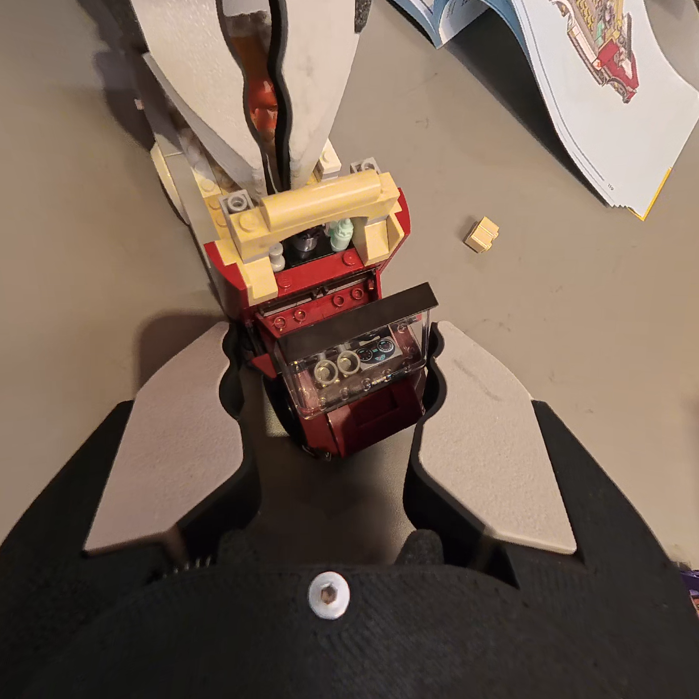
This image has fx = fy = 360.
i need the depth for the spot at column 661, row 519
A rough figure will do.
7 inches
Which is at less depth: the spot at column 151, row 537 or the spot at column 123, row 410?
the spot at column 151, row 537
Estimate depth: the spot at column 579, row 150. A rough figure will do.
8 inches
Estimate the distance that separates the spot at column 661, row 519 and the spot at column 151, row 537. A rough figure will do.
9 inches
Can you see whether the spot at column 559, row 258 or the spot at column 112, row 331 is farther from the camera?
the spot at column 559, row 258
